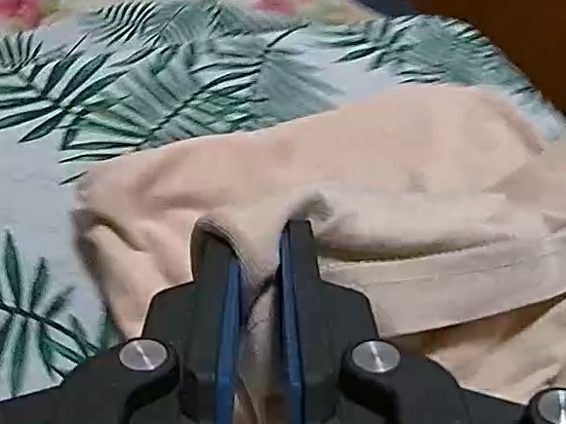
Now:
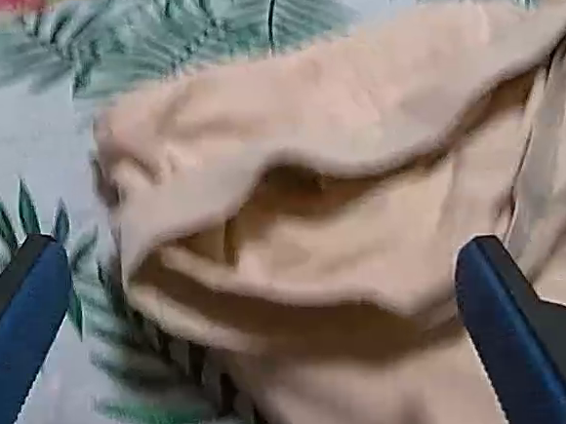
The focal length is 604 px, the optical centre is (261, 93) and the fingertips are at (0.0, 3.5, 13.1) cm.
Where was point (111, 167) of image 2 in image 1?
[92, 227]
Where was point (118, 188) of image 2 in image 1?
[97, 247]
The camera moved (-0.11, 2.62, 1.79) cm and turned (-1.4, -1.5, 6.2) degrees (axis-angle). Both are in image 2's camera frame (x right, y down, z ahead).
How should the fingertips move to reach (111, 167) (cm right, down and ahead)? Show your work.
Same point in image 1: (92, 227)
Lens distortion: too large to triangulate
Estimated depth ≈ 20.0 cm
Right of the camera = (x - centre x) · depth / focal length = (111 - 261) · 20.0 / 604 = -5.0 cm
Down from the camera = (y - centre y) · depth / focal length = (167 - 93) · 20.0 / 604 = 2.5 cm
From the fingertips = (right, down, depth) - fingertips = (-5.0, 2.5, 20.0) - (0.0, 3.5, 13.1) = (-5.0, -1.0, 6.9) cm
If I closed now, would that point be between the fingertips? no
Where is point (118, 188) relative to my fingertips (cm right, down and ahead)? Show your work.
Same point in image 1: (97, 247)
Lens distortion: too large to triangulate
Estimated depth ≈ 19.7 cm
Right of the camera ≈ -4.8 cm
Down from the camera ≈ 3.2 cm
From the fingertips = (right, down, depth) - fingertips = (-4.8, 3.2, 19.7) - (0.0, 3.5, 13.1) = (-4.8, -0.3, 6.6) cm
If I closed now, would that point be between the fingertips? no
